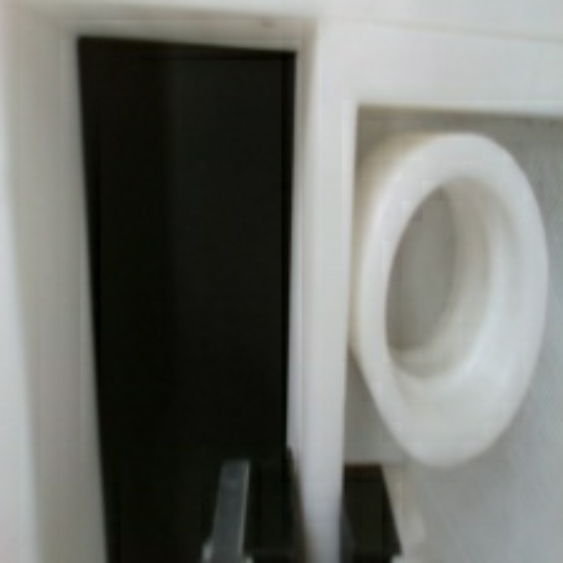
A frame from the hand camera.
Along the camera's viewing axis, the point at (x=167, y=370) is 113 mm out.
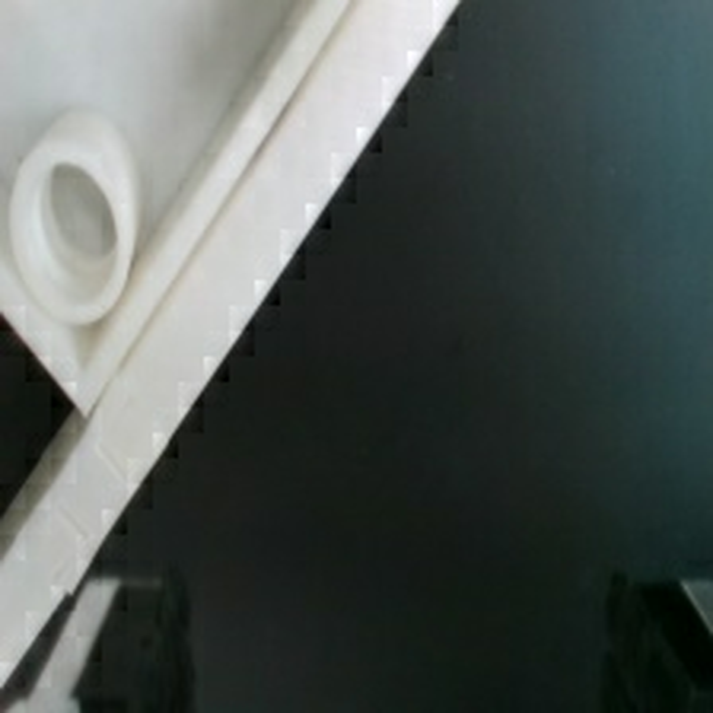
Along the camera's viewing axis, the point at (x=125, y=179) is 157 mm out.
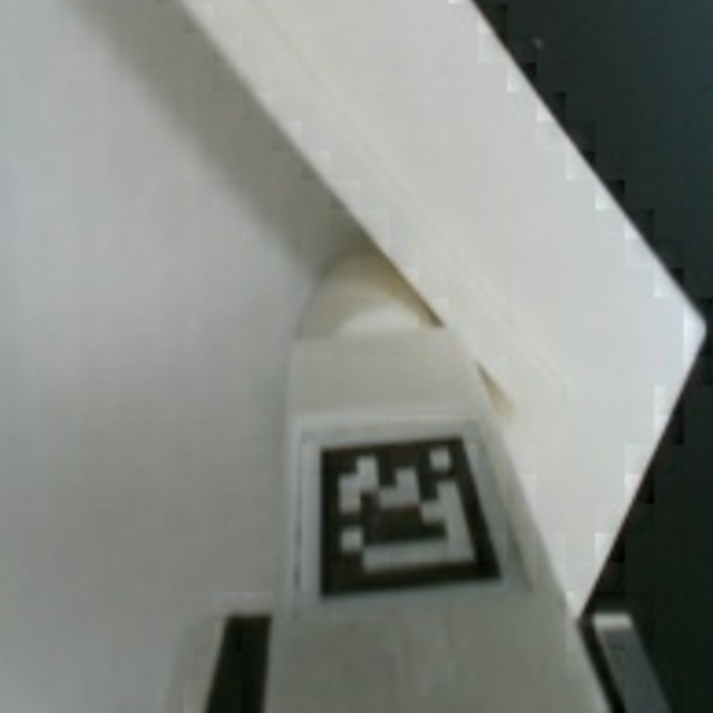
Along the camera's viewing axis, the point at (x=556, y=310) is 111 mm out.
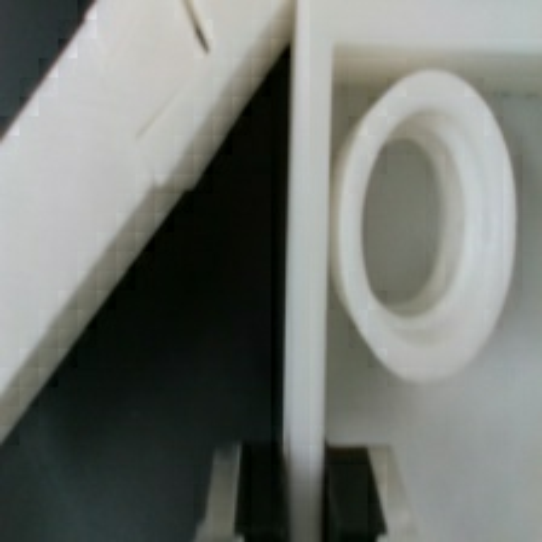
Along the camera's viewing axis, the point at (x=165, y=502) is 116 mm out.
